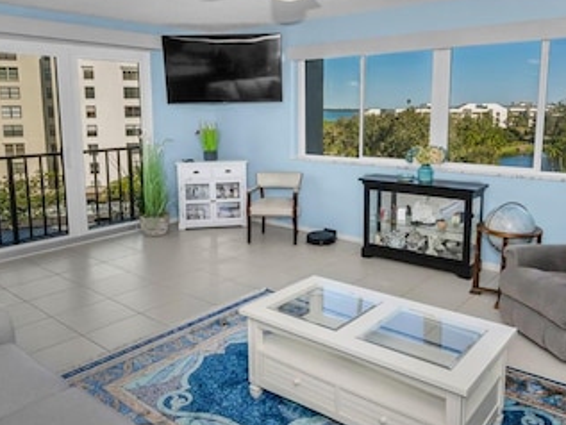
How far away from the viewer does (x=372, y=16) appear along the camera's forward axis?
4.73m

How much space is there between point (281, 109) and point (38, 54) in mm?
2603

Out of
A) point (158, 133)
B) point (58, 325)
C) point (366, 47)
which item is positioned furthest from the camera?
point (158, 133)

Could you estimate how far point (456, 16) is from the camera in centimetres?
417

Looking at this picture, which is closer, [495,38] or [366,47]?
[495,38]

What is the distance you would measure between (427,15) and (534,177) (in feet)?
5.80

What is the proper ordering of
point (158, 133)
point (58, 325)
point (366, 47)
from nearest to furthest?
1. point (58, 325)
2. point (366, 47)
3. point (158, 133)

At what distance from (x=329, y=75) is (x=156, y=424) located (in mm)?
4124

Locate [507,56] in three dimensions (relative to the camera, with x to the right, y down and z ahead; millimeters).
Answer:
(1981, -1383, 4086)

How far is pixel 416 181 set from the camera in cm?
441

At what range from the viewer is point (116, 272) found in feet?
14.4

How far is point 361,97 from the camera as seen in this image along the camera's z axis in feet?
16.6

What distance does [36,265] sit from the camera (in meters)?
4.63

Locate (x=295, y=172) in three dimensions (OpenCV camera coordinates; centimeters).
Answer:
(16, -49, 564)

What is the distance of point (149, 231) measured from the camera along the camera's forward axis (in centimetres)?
567

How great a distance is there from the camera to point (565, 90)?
385cm

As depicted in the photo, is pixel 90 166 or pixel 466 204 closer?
pixel 466 204

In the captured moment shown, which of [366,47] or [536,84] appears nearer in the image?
[536,84]

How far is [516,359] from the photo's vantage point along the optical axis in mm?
2790

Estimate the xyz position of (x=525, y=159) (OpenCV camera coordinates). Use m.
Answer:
(2.14, -0.48, 4.14)

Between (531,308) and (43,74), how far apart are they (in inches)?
198

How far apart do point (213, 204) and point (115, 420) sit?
433 cm

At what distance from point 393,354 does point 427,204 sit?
2.71 meters
